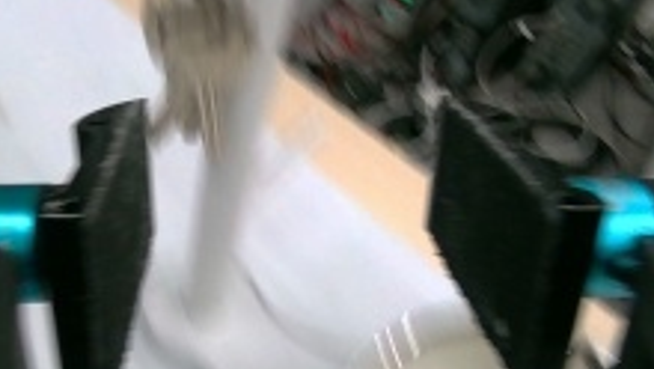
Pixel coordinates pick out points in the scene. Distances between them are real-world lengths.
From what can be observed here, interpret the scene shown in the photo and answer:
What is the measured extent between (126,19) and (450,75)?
124.0 cm

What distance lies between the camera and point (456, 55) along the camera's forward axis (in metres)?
1.58

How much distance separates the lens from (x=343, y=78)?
1.60 meters

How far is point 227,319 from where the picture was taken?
0.30m

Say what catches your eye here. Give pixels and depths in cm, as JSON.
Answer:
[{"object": "post", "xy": [245, 81], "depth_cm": 19.5}, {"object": "metal clip", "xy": [197, 31], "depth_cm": 17.8}]

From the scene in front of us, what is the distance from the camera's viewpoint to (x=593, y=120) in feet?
5.47

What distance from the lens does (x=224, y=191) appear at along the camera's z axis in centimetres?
23.6

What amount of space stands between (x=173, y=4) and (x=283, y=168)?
0.736 feet

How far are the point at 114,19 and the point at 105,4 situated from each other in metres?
0.02

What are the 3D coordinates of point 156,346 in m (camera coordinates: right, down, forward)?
(-0.081, 0.076, 0.296)

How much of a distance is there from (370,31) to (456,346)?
1584 millimetres

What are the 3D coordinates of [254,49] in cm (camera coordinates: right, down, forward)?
(-2.2, -4.0, 18.9)

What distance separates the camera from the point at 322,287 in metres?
0.34

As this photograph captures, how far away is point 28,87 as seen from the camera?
397 mm

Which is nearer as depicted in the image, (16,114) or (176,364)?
(176,364)

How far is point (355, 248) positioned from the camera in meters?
0.37

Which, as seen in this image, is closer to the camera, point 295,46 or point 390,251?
point 390,251

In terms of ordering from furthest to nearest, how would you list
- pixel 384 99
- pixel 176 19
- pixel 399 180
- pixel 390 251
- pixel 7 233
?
pixel 384 99, pixel 399 180, pixel 390 251, pixel 176 19, pixel 7 233
